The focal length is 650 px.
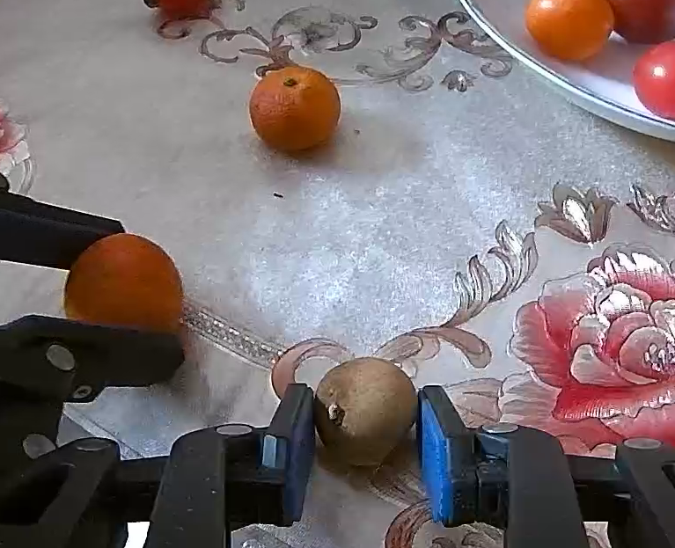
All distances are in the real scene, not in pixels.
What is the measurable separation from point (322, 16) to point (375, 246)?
125 millimetres

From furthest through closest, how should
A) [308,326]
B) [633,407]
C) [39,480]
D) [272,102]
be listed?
[272,102]
[308,326]
[633,407]
[39,480]

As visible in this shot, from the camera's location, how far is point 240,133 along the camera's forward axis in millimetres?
238

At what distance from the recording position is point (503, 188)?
0.215 m

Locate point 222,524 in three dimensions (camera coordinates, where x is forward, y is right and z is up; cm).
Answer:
(7.3, -1.4, -3.0)

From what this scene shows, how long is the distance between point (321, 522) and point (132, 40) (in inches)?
8.68

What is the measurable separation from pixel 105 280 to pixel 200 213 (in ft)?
0.184

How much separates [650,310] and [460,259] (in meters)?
0.063

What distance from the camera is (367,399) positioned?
0.441 ft

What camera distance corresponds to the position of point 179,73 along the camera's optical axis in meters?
0.257

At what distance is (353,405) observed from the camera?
134mm

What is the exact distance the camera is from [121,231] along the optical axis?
189 millimetres

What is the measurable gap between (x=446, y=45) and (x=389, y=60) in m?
0.026

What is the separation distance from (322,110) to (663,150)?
4.99 inches

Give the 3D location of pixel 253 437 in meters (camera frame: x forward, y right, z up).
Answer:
(0.108, -0.014, -0.028)

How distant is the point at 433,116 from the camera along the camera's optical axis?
0.236 metres

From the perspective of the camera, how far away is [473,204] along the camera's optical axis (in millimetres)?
212

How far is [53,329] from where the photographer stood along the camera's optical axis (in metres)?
0.138

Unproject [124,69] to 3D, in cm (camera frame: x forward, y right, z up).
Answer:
(26.1, -9.3, 8.7)

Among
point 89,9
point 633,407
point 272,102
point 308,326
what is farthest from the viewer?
point 89,9

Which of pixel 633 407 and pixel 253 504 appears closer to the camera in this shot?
pixel 253 504

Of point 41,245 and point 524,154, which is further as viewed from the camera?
point 524,154

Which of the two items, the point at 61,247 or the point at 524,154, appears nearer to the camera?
the point at 61,247
